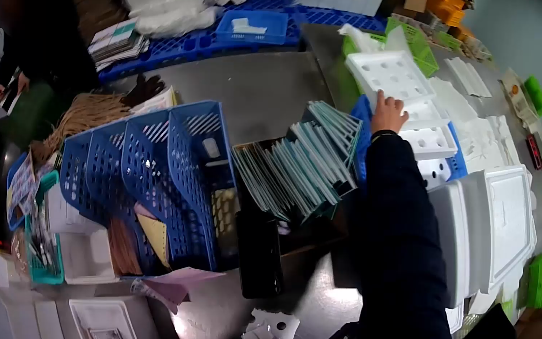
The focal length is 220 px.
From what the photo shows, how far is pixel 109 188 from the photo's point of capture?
1.100ft

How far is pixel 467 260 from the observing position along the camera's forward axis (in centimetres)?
24.3

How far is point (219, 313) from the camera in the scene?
469 millimetres

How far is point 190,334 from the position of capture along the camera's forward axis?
0.44 m

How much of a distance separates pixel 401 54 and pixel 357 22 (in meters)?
1.71

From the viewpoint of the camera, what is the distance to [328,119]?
0.38m

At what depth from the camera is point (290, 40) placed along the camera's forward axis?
169.6 centimetres

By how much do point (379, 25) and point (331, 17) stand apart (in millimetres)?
571

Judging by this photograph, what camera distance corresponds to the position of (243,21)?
163.5 centimetres

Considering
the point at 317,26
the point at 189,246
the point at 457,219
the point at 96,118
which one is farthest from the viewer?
the point at 317,26

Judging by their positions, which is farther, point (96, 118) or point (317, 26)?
point (317, 26)

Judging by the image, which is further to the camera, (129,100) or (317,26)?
(317,26)

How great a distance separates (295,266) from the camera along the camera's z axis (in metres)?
0.51

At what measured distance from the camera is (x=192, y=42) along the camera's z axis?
65.20 inches

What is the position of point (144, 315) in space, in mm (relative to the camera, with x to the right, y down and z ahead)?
(-319, 372, 402)

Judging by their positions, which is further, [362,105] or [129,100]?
[129,100]

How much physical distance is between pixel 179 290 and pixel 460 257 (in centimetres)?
62.1

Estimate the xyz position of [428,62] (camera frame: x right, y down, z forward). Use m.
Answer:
(0.718, -0.483, 0.730)

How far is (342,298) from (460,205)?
1.244 feet

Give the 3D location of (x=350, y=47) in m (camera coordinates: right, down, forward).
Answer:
(0.312, -0.475, 0.732)

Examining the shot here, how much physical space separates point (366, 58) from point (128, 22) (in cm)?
222.0

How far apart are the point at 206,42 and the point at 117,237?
1812 mm

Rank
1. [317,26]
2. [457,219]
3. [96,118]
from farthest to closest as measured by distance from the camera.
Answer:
[317,26] > [96,118] > [457,219]
